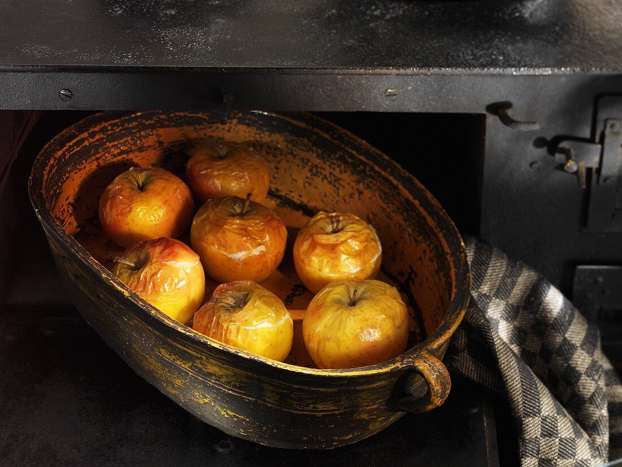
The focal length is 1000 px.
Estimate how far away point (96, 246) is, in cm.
84.9
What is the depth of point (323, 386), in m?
0.660
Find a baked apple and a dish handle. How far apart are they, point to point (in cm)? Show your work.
Baked apple: at (355, 325), depth ≈ 71.7 cm
Dish handle: at (431, 380), depth ≈ 66.1 cm
Difference across the image ≈ 5.7 cm
Depth difference = 71.7 − 66.1 = 5.6 cm
Distance = √(difference across the image² + depth difference²) = √(5.7² + 5.6²) = 8.0 cm
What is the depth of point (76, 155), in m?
0.840
